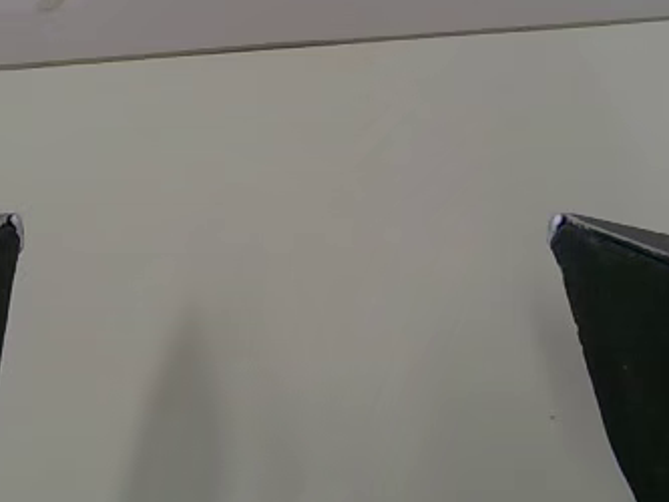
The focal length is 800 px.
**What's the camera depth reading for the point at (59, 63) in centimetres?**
23.7

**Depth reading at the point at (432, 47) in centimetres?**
22.7

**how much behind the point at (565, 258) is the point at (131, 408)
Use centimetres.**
5.0

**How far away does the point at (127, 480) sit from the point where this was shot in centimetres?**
14.8

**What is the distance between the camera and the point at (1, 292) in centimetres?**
9.1

